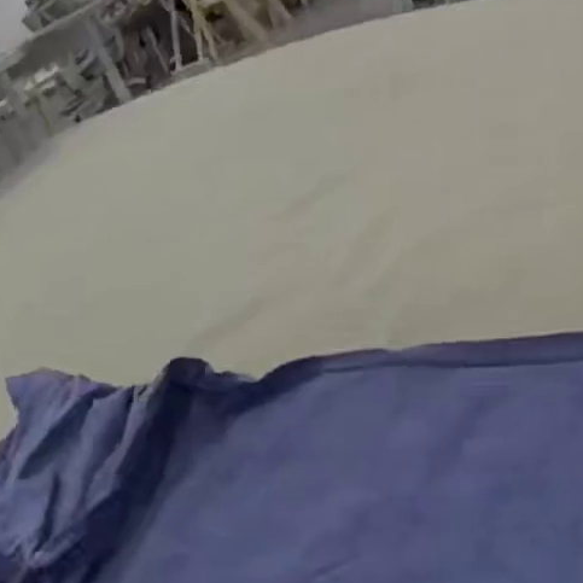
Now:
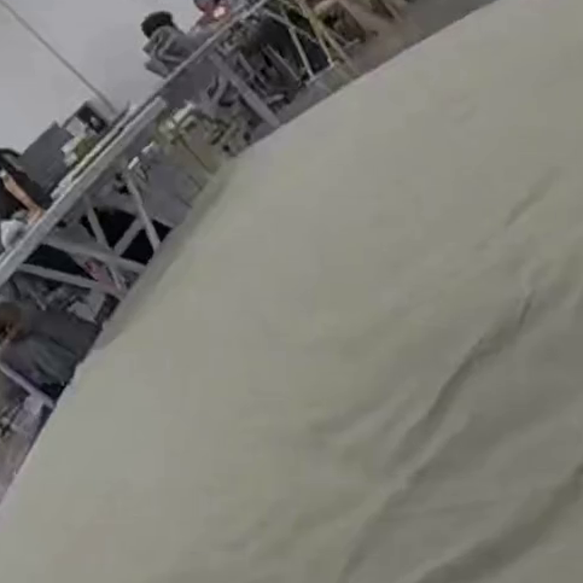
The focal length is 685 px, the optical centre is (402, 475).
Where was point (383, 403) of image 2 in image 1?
[120, 365]
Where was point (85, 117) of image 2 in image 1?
out of view
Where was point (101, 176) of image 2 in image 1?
out of view
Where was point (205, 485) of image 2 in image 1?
out of view
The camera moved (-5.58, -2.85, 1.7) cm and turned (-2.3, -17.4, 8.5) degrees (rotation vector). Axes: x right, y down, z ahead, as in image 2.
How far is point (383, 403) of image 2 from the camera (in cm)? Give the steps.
Same point in image 1: (120, 365)
Lens distortion: too large to triangulate
Estimated depth ~ 51.6 cm
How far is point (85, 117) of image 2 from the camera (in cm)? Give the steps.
Same point in image 1: out of view, so can't triangulate
Estimated depth ~ 776.4 cm
